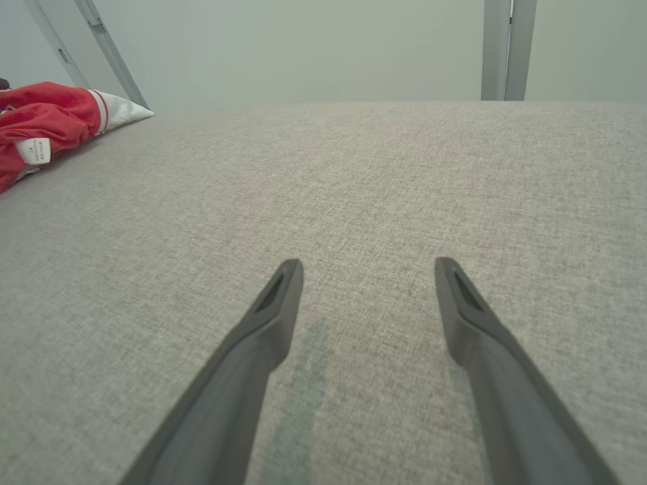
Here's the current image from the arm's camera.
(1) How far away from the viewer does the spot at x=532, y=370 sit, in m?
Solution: Approx. 0.064 m
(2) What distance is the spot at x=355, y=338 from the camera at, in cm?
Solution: Approx. 11.3 cm
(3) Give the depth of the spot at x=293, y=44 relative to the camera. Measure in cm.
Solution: Approx. 66.1 cm
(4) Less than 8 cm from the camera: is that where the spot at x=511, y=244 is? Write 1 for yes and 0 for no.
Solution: 0
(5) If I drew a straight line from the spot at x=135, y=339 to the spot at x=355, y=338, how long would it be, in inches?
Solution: Approx. 3.6 in
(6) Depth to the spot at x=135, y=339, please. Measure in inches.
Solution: Approx. 5.6 in
